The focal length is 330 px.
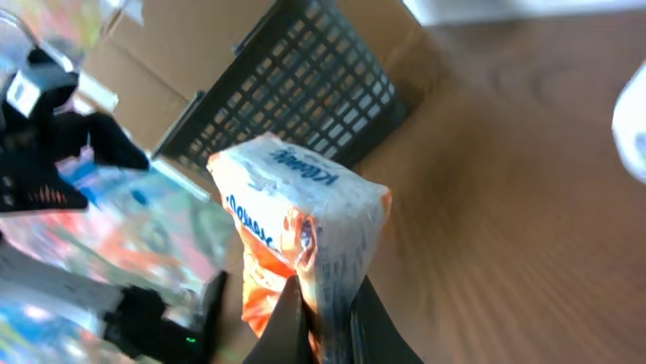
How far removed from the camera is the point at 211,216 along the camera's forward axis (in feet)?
3.879

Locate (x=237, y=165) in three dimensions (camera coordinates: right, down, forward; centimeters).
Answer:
(-2.5, -0.5, 9.9)

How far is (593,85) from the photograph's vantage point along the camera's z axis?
11.87 inches

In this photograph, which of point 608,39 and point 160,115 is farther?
point 160,115

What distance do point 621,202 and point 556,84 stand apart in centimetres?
17.0

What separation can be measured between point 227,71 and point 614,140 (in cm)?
46.3

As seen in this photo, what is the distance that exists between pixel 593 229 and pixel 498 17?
460 millimetres

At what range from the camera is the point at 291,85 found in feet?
1.719

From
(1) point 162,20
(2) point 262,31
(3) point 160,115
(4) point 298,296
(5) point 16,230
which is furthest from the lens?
(5) point 16,230

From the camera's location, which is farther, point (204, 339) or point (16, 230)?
point (16, 230)

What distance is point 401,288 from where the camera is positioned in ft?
1.064

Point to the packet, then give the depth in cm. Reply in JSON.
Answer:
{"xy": [302, 223], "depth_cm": 7.5}

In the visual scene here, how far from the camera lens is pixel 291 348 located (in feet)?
0.184

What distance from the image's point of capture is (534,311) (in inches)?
8.61

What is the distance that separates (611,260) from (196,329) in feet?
1.979

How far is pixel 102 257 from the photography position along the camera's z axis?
1174mm

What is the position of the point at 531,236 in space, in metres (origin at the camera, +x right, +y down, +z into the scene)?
(0.166, 0.044, 0.255)

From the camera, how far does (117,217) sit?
1.135 metres

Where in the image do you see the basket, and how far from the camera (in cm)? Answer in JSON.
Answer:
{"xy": [292, 91], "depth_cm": 52.8}
